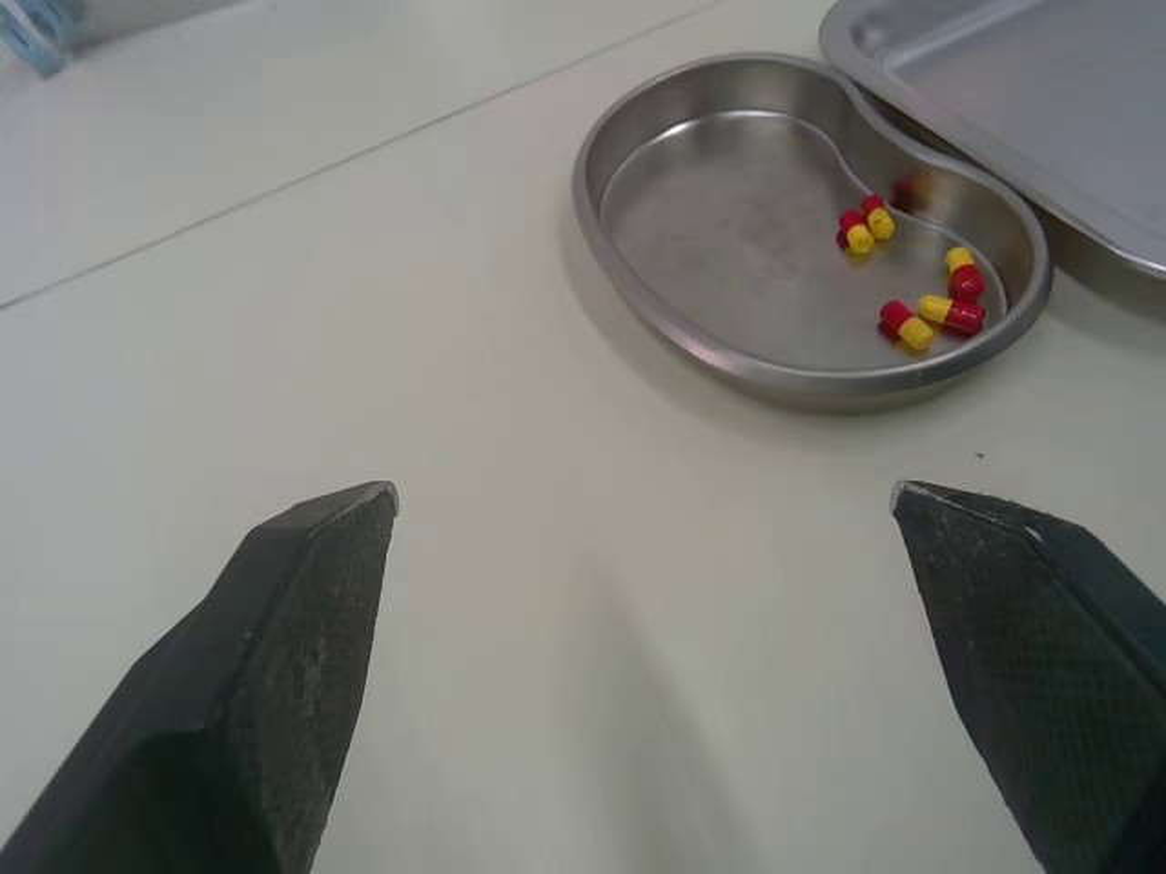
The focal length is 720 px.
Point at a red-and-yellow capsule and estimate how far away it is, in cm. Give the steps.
Location: (953, 314)
Opposite edges: (920, 301), (982, 322)
Span in the image = sqrt((982 - 920)**2 + (322 - 301)**2) = 65 px
Physical span ~ 1.8 cm
Distance = focal length * physical span / span in the image = 720 * 1.8 / 65 = 19.9 cm
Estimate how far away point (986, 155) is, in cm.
23.0
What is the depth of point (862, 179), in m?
0.256
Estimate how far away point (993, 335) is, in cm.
19.1
